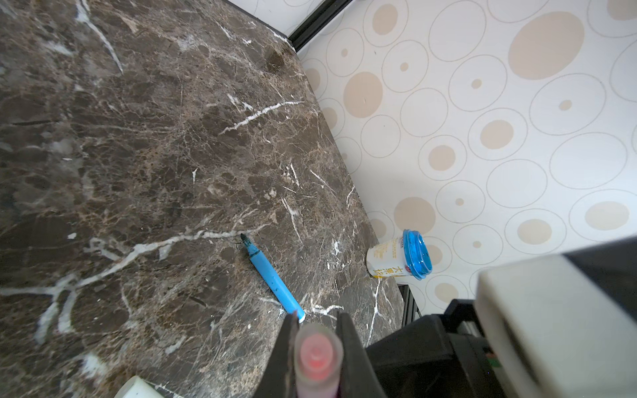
the spot at pixel (181, 265) distance to camera: 19.3 centimeters
camera proximity the spot at pixel (316, 124) vs the spot at pixel (152, 217): the spot at pixel (152, 217)
distance camera to the spot at pixel (574, 146): 44.1 centimeters
3D dist the spot at pixel (175, 285) to the spot at pixel (316, 124): 41.5 centimeters
depth reading for the spot at pixel (87, 319): 14.0 centimeters
the spot at pixel (175, 50) depth: 26.1 centimeters
measured depth of the spot at pixel (175, 285): 18.3 centimeters
